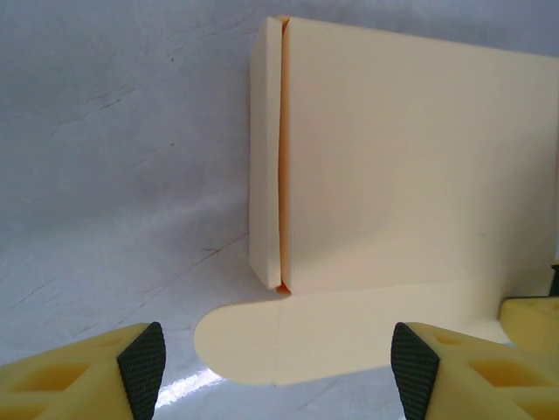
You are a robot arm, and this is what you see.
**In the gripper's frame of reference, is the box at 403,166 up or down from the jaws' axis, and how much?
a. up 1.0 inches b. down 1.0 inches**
a

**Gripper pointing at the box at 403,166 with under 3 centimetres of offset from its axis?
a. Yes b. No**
b

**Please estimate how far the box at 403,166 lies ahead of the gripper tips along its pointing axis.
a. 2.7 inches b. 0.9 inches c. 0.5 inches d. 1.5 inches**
a

